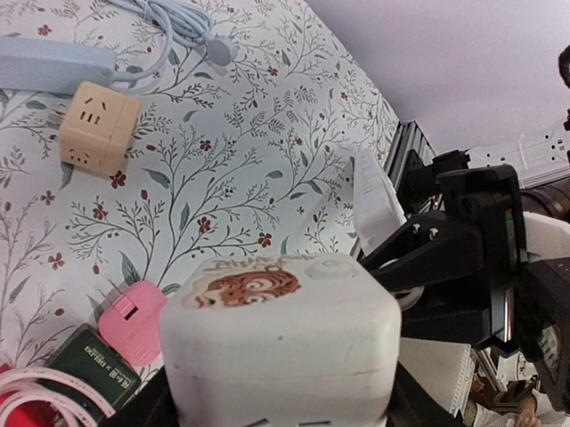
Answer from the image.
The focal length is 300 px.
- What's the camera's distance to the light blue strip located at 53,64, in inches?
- Around 7.5 in
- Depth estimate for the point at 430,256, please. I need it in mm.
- Around 121 mm
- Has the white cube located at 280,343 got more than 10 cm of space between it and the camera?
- No
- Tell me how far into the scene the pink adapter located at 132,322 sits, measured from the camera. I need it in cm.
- Around 21.5 cm
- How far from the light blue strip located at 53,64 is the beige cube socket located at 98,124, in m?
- Around 0.084 m
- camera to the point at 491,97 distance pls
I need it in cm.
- Around 56.6 cm
